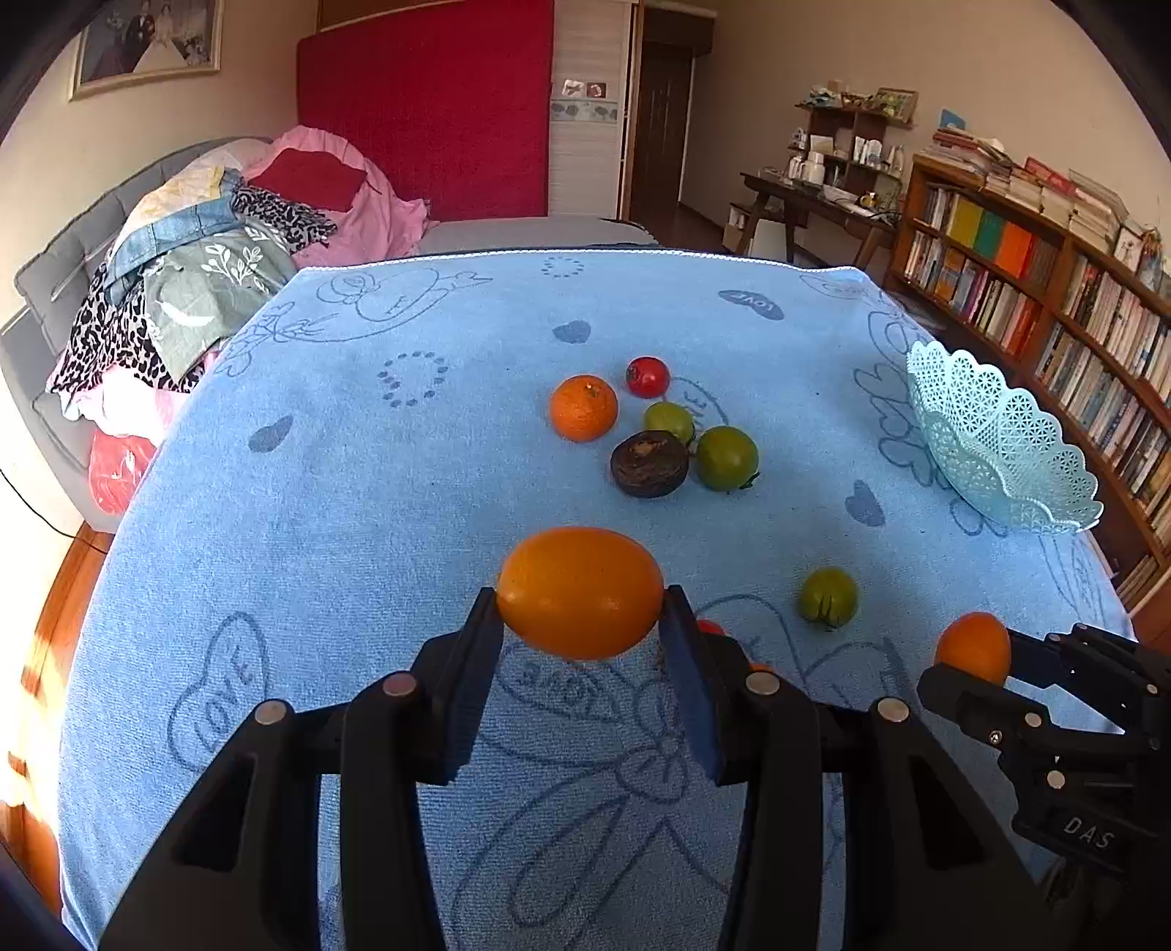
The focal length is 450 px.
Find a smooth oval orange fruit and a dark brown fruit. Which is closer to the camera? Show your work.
Smooth oval orange fruit: pixel (579, 592), depth ≈ 10.4 cm
Dark brown fruit: pixel (648, 467), depth ≈ 22.2 cm
Depths: 10.4 < 22.2
Answer: smooth oval orange fruit
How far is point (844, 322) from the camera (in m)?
0.411
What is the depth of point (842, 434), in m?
0.287
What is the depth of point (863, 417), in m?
0.304
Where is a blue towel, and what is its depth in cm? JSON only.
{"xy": [359, 464], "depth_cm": 23.4}
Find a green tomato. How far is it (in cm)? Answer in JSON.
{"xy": [827, 592], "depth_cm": 17.6}
